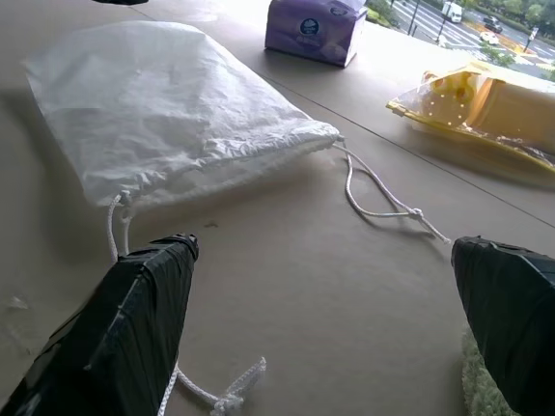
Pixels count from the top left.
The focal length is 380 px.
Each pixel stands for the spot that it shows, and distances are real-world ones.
(1) What's the straight distance from the spot at (x=166, y=339) over to the spot at (x=165, y=202)?
Solution: Around 16.2 centimeters.
(2) Depth reading at the spot at (x=295, y=373)?
Solution: That's 17.6 centimeters.
(3) Identify whichever of the spot at (x=169, y=325) and the spot at (x=441, y=144) lies farther from the camera.
Solution: I'd go with the spot at (x=441, y=144).
(4) In terms of depth, which comes first from the camera: the spot at (x=165, y=202) or the spot at (x=490, y=362)?
Solution: I'd say the spot at (x=490, y=362).
(5) Give an estimate of the distance between the spot at (x=169, y=325) and the spot at (x=441, y=144).
Solution: Around 39.1 centimeters.
(6) What's the distance from my viewpoint to the spot at (x=166, y=339)?
Solution: The spot at (x=166, y=339) sits about 7.8 centimeters away.
